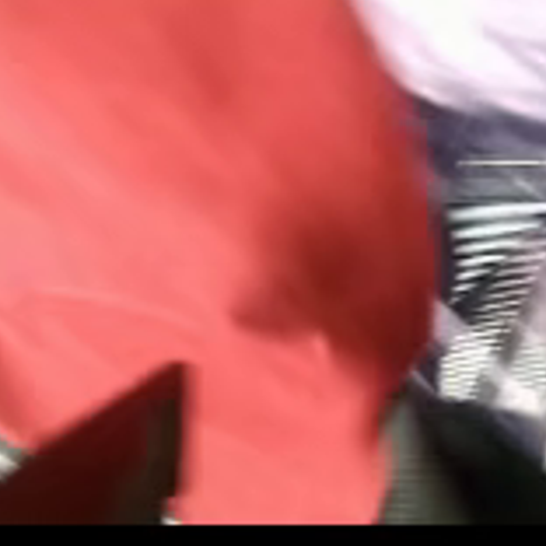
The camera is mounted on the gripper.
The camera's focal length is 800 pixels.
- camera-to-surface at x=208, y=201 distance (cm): 16
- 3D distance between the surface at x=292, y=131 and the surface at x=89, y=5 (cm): 4
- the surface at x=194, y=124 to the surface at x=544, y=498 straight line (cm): 9
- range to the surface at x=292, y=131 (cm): 14
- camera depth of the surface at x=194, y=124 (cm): 15
